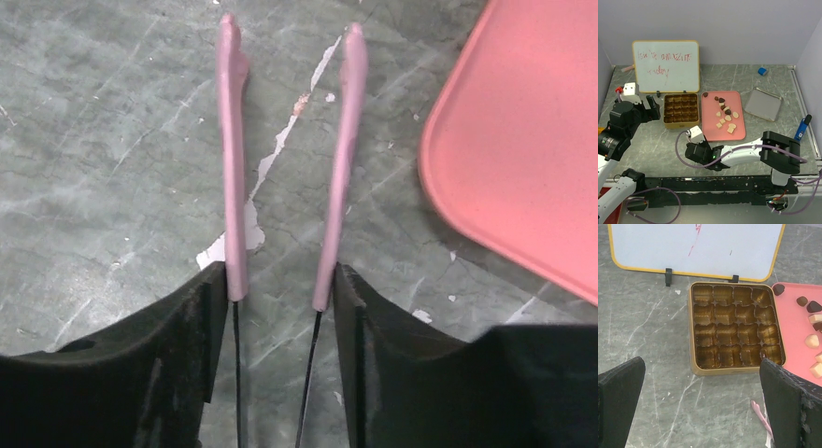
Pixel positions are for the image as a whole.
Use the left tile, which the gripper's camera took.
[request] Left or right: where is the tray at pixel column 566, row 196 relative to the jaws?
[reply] Pretty sure it's right.
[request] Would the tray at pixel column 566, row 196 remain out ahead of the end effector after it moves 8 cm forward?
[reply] No
